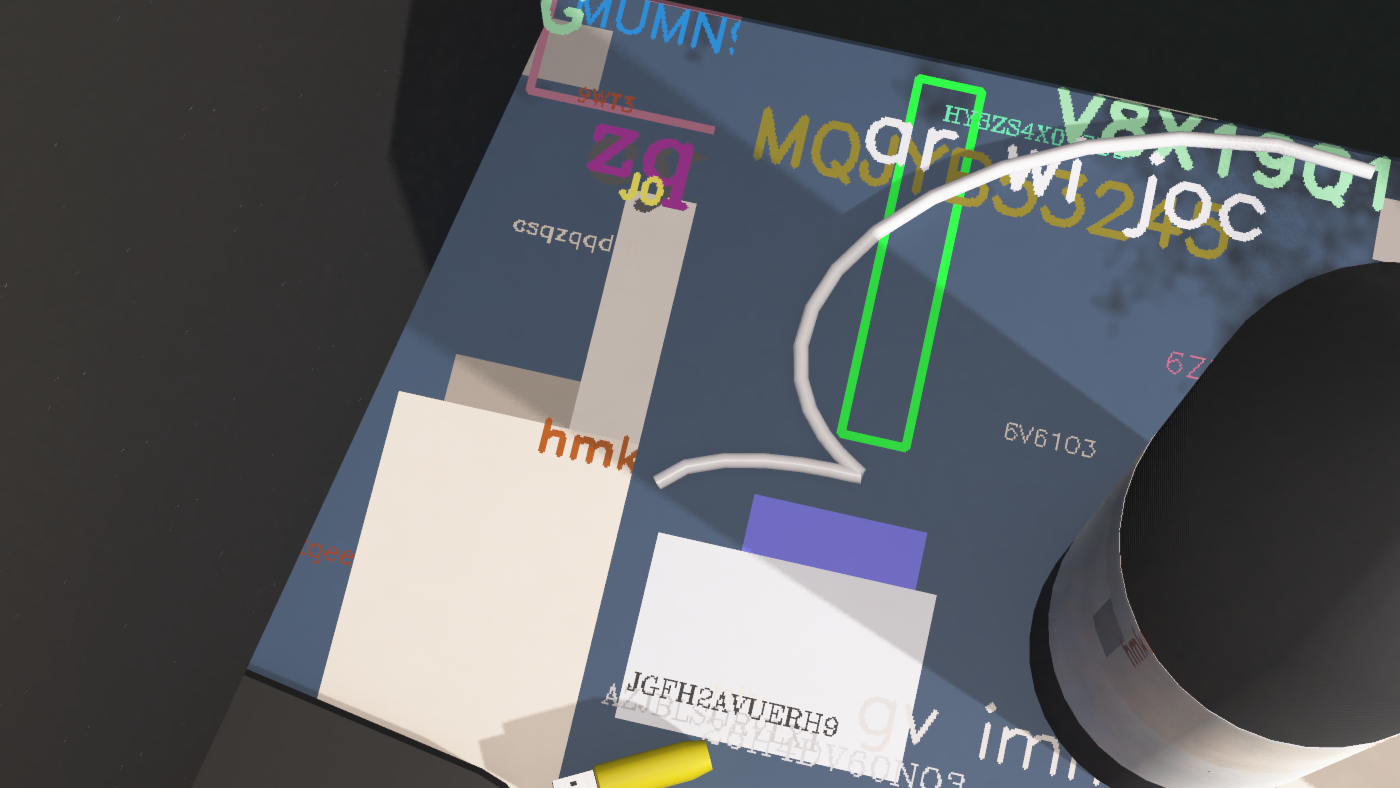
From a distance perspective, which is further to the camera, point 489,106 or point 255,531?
point 489,106

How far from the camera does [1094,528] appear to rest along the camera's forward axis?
0.623 metres

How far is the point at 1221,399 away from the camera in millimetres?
492

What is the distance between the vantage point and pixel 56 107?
0.371 meters

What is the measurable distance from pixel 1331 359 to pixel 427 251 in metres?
0.259

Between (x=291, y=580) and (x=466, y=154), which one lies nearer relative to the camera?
(x=466, y=154)

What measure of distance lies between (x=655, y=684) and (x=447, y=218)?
15.2 centimetres

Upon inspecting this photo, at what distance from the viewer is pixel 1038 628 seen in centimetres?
70.3

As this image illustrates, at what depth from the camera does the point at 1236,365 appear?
49.4cm

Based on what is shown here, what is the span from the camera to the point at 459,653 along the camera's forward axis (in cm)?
72.0

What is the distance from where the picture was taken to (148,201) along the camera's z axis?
0.427 meters

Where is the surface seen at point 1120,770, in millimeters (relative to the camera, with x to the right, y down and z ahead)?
(113, 101, 681)

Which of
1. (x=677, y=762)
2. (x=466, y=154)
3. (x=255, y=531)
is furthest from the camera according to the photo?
(x=677, y=762)

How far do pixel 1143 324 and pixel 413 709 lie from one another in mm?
239

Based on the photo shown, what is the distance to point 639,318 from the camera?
2.444ft

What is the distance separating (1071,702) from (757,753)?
0.308ft

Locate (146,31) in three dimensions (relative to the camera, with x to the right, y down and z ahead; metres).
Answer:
(-0.086, -0.056, 0.395)

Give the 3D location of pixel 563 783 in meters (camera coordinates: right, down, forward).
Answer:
(-0.038, 0.107, 0.701)

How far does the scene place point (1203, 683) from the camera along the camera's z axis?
21.53 inches

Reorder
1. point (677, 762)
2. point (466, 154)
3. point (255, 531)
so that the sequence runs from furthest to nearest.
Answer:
1. point (677, 762)
2. point (466, 154)
3. point (255, 531)

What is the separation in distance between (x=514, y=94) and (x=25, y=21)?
417 mm

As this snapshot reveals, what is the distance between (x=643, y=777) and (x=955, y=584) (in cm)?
10.6
